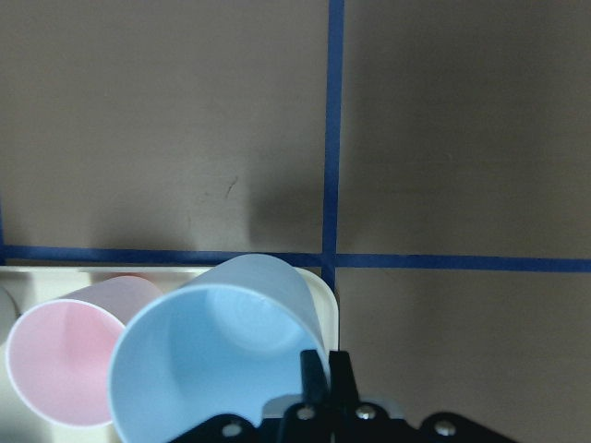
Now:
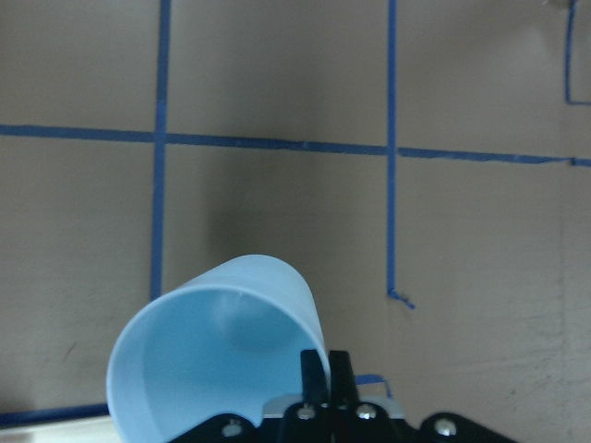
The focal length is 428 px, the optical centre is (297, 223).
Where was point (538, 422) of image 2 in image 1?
out of view
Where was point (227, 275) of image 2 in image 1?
moved
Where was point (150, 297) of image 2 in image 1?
[323, 126]
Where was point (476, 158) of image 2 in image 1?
out of view
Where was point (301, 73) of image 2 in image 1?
out of view
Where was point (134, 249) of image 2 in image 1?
[304, 57]
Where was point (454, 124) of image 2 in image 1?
out of view
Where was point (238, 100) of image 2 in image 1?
out of view
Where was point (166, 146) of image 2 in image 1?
out of view
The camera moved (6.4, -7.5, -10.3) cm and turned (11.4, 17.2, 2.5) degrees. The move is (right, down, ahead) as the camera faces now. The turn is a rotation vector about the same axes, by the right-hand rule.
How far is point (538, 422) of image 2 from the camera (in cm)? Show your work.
In image 1: out of view, so can't triangulate
Estimated depth ~ 51.0 cm
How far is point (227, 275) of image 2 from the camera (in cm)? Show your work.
In image 1: it moved, so can't triangulate
Estimated depth ~ 17.7 cm
